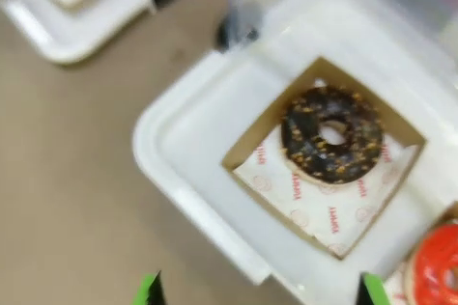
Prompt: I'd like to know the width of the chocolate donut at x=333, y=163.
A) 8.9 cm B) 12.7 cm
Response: A

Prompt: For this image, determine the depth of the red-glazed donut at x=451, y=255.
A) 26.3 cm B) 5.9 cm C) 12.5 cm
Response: A

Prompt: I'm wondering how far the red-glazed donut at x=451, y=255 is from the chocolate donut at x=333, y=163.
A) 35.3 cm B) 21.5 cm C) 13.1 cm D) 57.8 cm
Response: C

